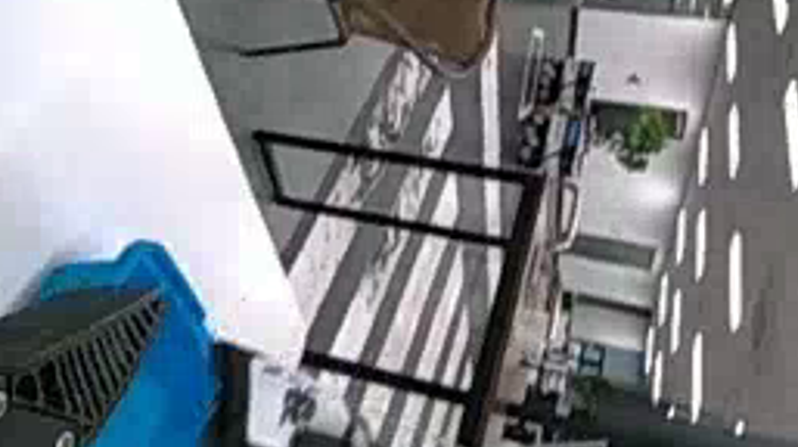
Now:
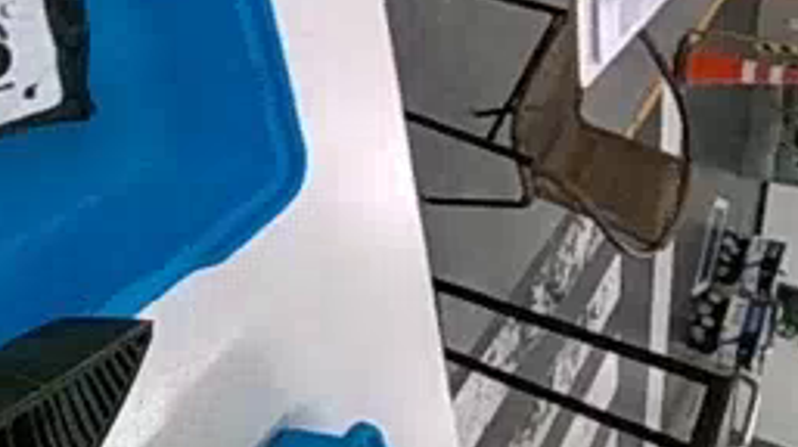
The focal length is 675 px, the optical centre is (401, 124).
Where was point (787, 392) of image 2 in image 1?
[601, 191]
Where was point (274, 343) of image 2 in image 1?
[24, 175]
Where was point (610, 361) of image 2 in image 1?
[449, 186]
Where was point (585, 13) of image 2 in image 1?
out of view
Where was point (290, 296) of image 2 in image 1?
[32, 123]
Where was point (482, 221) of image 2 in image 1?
[308, 70]
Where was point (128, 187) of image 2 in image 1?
out of view
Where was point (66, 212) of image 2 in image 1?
out of view
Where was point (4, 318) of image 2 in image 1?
out of view
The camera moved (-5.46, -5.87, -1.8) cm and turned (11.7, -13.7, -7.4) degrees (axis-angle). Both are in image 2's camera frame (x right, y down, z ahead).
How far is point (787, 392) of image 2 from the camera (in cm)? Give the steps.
Same point in image 1: (601, 191)
Lens distortion: small
Corrected for the turn = (601, 191) rotated by (-11.7, 13.7, 7.4) degrees = (787, 393)
Parallax in y = 393 - 392 = 1 px, too small to triangulate
Estimated depth: about 788.4 cm
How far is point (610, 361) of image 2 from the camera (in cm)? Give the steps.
Same point in image 1: (449, 186)
Lens distortion: small
Corrected for the turn = (449, 186) rotated by (-11.7, 13.7, 7.4) degrees = (604, 354)
Parallax in y = 354 - 361 = -7 px, too small to triangulate
Estimated depth: about 456.0 cm
